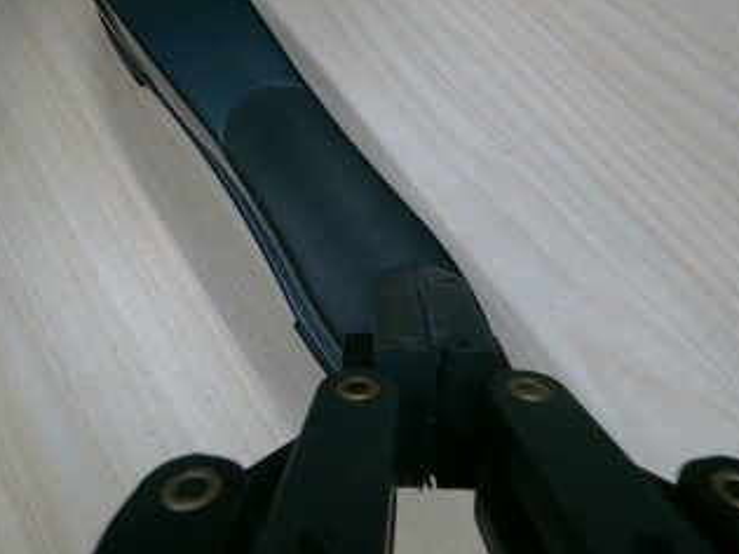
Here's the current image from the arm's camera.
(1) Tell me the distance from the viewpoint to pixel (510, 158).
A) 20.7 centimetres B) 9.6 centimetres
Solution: A
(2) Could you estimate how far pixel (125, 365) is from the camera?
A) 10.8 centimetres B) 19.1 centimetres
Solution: B
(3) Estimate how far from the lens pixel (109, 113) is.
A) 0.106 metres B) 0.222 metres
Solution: B
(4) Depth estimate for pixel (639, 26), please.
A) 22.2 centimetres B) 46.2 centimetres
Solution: A
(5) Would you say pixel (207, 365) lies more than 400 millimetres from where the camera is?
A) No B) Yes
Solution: A
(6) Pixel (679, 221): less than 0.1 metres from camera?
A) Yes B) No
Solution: B
